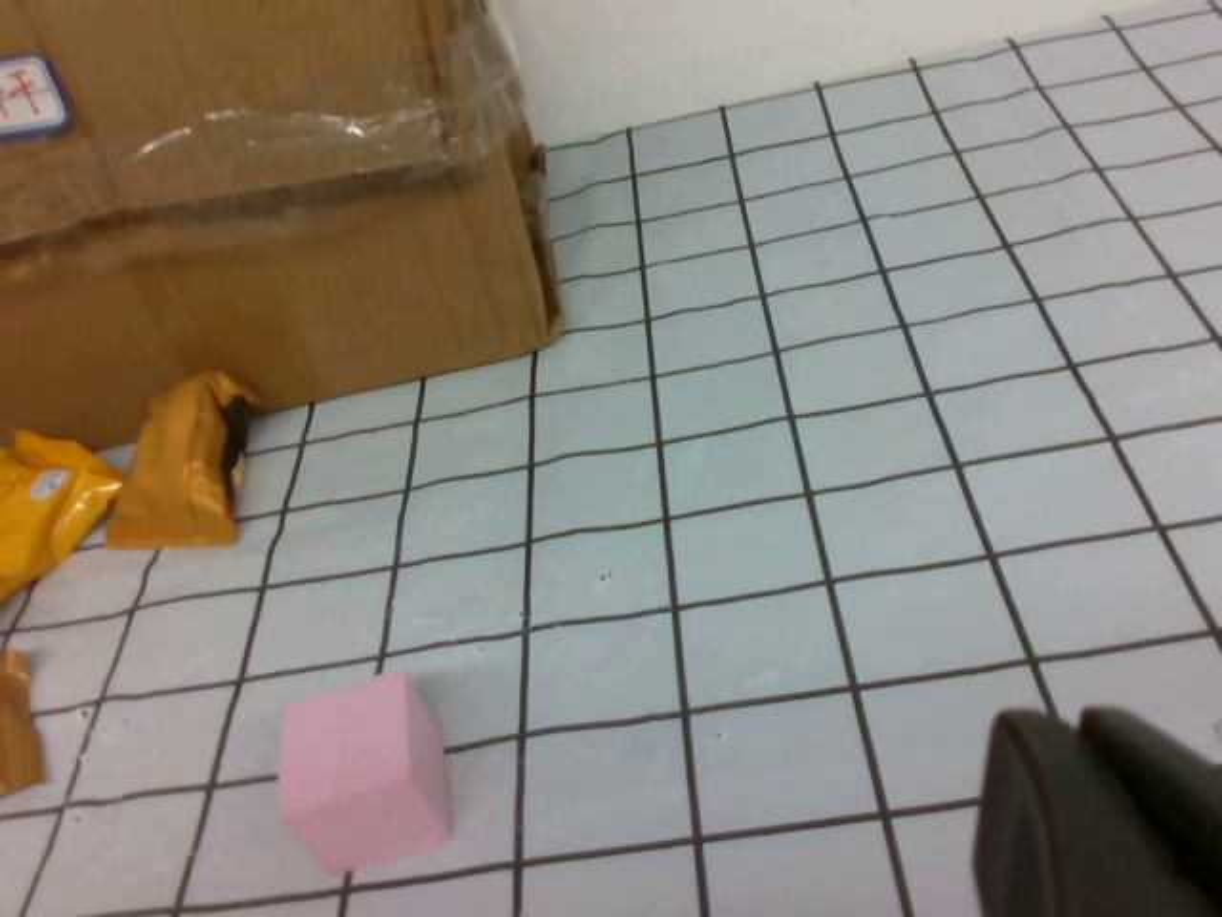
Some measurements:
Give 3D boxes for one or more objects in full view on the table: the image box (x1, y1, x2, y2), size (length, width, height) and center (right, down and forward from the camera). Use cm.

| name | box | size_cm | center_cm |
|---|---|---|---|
| pink cube | [279, 672, 449, 873] | [4.2, 3.7, 3.8] | [-7.0, 9.4, 34.0] |

